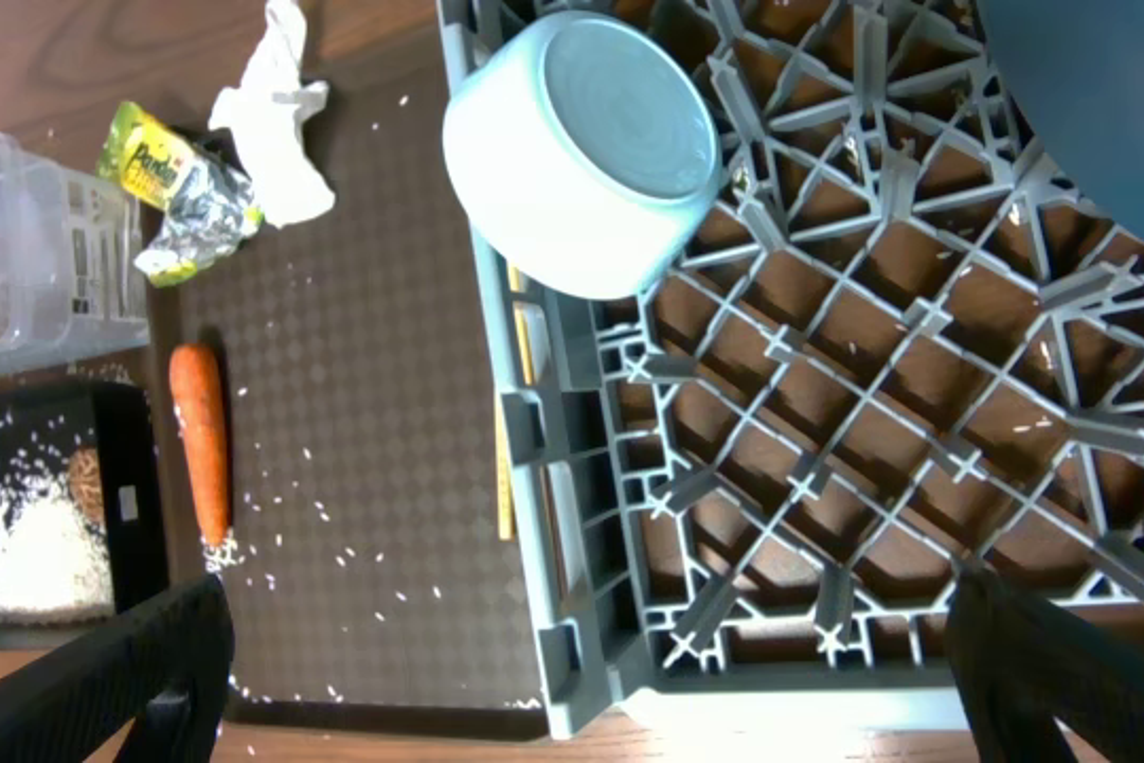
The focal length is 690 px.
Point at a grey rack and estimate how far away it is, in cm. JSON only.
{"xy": [634, 643], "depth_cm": 33.2}
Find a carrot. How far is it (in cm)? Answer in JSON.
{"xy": [195, 384], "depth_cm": 44.7}
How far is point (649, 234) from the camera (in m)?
0.265
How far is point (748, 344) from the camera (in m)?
0.335
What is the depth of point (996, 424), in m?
0.295
